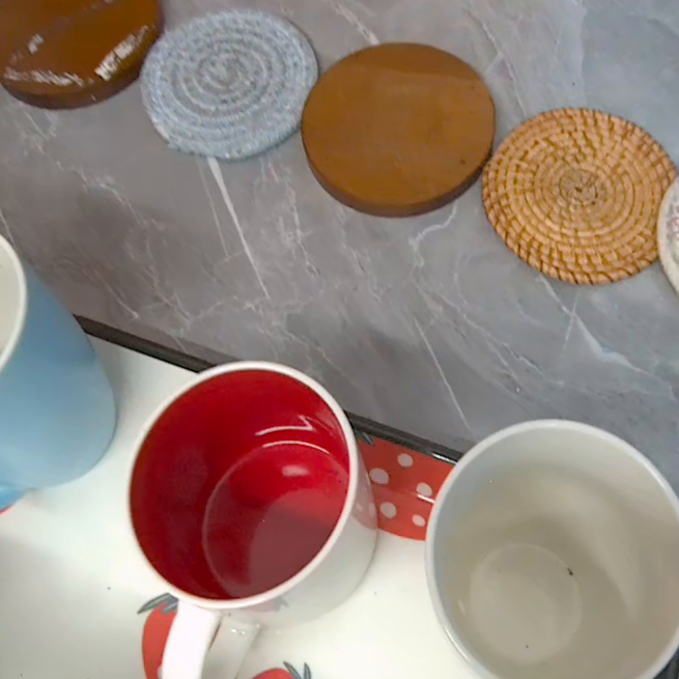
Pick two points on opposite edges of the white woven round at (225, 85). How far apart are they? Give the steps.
True size ≈ 10.2 cm
Edge pixels: (147, 112), (313, 56)
Size in pixels = √((313 − 147)² + (112 − 56)²) = 175 px
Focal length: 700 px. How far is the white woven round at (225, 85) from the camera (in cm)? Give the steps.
Depth = focal length × true size / size in pixels = 700 × 10.2 / 175 = 40.8 cm
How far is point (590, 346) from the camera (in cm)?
35.4
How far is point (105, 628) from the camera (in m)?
0.310
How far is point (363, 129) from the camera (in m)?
0.393
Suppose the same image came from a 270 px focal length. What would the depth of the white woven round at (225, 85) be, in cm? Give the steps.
Depth = focal length × true size / size in pixels = 270 × 10.2 / 175 = 15.7 cm
